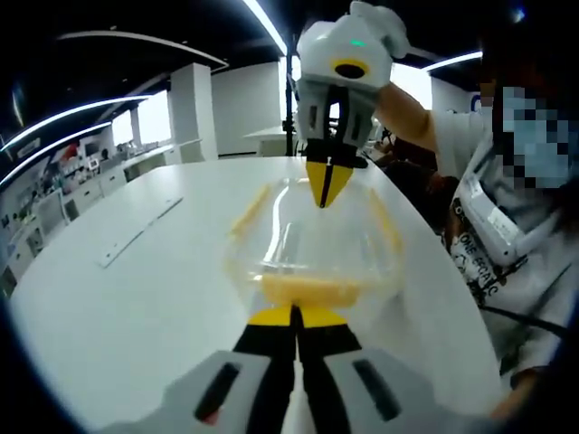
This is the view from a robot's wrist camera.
Pixel 310,298: more than 280 mm from the lens or not? Answer yes or no.
No.

Is the gap between the camera and pixel 361,329 smaller than 400 mm? Answer yes or no.
Yes.

Pixel 452,216 — depth? Reply in plain English.
Somewhere near 254 mm.

distance camera pixel 408,122
Reply in plain English.
It's about 257 mm away.

Looking at this photo, what's the depth of pixel 239,102? Reply in plain English.
I'd estimate 3982 mm.

